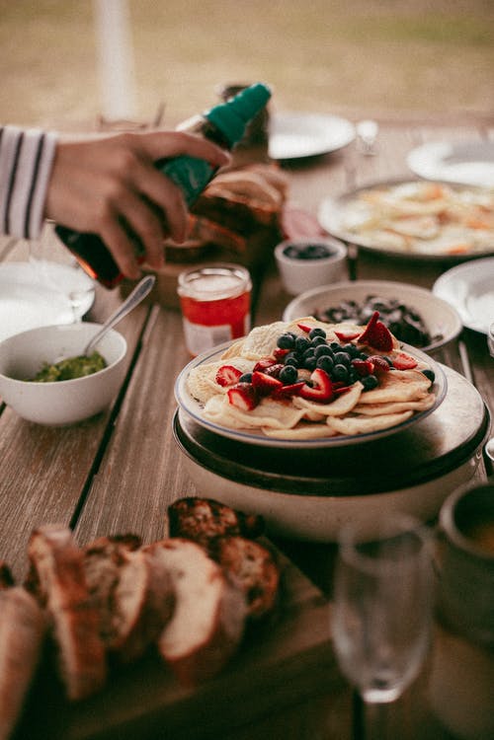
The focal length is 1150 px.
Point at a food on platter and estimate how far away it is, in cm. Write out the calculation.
Pixel: (314, 380)
Edge pixels: (188, 384), (433, 376)
Apparent size = sqrt((433 - 188)**2 + (384 - 376)**2) = 245 px
Real size ~ 22.2 cm
Distance = focal length * real size / apparent size = 1150 * 22.2 / 245 = 104.2 cm
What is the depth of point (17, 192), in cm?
102.0
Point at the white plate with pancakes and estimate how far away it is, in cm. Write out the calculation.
Pixel: (284, 433)
Edge pixels: (177, 402), (434, 409)
Apparent size = sqrt((434 - 177)**2 + (409 - 402)**2) = 257 px
Real size ~ 22.6 cm
Distance = focal length * real size / apparent size = 1150 * 22.6 / 257 = 101.1 cm
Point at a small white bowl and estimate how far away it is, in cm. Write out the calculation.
Pixel: (403, 292)
Edge pixels: (294, 298), (458, 316)
Apparent size = sqrt((458 - 294)**2 + (316 - 298)**2) = 165 px
Real size ~ 19.8 cm
Distance = focal length * real size / apparent size = 1150 * 19.8 / 165 = 138.0 cm
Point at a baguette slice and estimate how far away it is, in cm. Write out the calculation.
Pixel: (69, 609)
Edge pixels: (47, 526), (89, 694)
Apparent size = sqrt((89 - 47)**2 + (694 - 526)**2) = 173 px
Real size ~ 12.8 cm
Distance = focal length * real size / apparent size = 1150 * 12.8 / 173 = 85.1 cm
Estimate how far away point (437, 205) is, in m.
1.692
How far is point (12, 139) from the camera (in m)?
1.019
